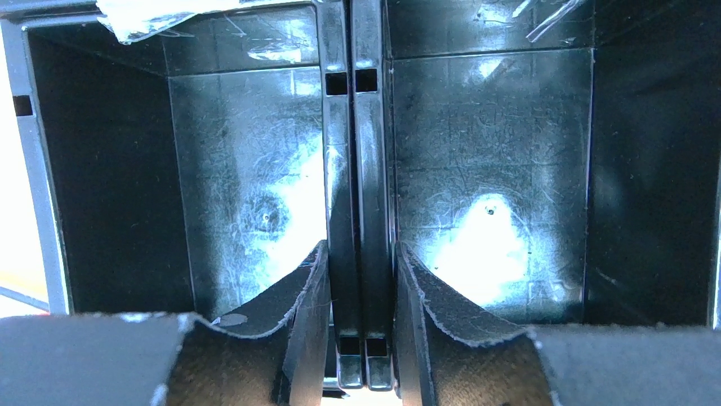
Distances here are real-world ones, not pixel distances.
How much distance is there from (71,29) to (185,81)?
6.6 cm

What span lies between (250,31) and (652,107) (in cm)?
16.9

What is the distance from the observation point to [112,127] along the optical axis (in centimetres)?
16.9

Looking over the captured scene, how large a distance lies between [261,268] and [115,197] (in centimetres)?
8.2

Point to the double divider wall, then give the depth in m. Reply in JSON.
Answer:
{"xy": [360, 168], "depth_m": 0.119}

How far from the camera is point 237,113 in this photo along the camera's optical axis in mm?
204

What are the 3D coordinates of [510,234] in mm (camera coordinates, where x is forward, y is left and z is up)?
(197, -78, -15)

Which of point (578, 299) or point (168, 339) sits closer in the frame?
point (168, 339)

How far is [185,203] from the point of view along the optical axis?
0.21 m

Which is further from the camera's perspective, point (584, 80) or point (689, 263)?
point (584, 80)

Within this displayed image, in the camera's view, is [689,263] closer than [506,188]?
Yes

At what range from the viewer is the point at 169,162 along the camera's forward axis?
0.667 ft

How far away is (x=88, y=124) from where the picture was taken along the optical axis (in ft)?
0.52

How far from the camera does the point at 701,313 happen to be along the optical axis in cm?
12.8

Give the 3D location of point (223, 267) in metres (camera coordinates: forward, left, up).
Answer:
(0.215, 0.084, -0.036)

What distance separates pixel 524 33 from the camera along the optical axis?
0.569 feet

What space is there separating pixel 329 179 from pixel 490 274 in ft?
0.40

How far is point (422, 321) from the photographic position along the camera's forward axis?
0.07 meters
